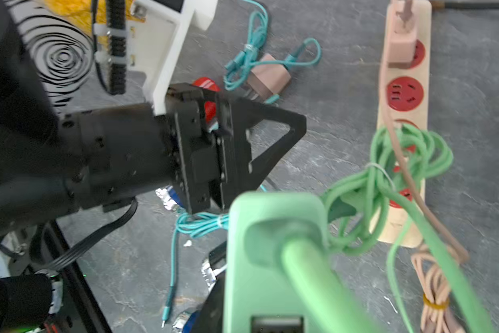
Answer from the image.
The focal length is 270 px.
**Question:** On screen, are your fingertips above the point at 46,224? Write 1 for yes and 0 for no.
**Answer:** 0

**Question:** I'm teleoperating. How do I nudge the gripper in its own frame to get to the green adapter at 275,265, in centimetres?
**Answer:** left: 0.1 cm, up: 3.1 cm, back: 1.8 cm

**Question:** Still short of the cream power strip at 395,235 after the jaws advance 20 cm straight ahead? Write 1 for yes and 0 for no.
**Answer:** 0

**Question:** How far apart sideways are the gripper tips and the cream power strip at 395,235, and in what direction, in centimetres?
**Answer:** right: 10.6 cm

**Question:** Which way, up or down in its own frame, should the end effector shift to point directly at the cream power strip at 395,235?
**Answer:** down

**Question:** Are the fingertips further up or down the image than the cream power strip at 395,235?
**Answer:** down

